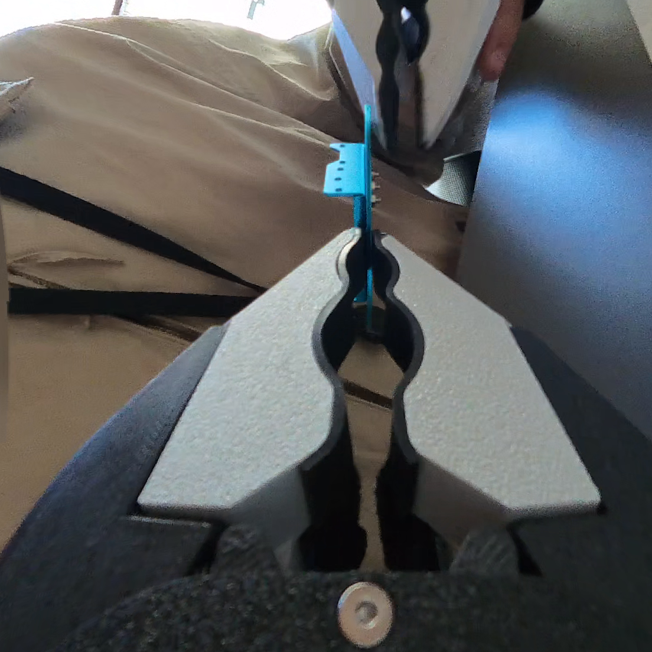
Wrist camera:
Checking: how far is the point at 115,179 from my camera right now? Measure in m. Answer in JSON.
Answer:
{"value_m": 0.284}
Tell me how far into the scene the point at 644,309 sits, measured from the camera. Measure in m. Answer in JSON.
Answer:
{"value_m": 0.181}
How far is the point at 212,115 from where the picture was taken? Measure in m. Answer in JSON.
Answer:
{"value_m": 0.316}
